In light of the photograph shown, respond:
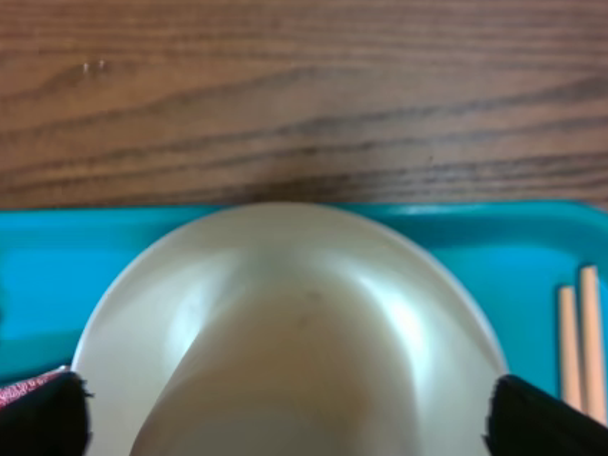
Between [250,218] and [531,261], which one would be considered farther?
[531,261]

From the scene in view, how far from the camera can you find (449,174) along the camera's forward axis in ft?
0.542

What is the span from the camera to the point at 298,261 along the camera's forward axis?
0.364 ft

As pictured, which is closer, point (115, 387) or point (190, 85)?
point (115, 387)

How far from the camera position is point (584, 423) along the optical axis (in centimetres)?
7.2

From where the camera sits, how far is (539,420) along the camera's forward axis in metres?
0.078

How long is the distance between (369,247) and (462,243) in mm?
61

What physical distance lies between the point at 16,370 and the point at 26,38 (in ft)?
0.422

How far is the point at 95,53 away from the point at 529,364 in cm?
19.4

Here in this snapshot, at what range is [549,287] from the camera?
0.161m

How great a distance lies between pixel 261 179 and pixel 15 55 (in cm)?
10.9

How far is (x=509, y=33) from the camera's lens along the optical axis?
0.535 ft

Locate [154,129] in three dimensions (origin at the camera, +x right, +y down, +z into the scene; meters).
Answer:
(-0.056, -0.037, 0.173)

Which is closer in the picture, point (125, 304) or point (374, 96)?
point (125, 304)

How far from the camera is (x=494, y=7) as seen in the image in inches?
6.43

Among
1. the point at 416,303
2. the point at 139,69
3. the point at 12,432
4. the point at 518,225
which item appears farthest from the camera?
the point at 139,69

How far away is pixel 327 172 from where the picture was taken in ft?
0.552

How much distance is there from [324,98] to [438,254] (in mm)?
68

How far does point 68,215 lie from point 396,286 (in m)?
0.115

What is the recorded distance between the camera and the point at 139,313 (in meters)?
0.116

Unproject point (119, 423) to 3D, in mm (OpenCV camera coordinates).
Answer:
(-48, 51, 118)

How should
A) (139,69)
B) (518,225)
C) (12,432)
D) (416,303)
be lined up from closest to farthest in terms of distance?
(12,432) < (416,303) < (518,225) < (139,69)

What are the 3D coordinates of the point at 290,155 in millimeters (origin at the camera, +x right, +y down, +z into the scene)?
(-5, -26, 169)
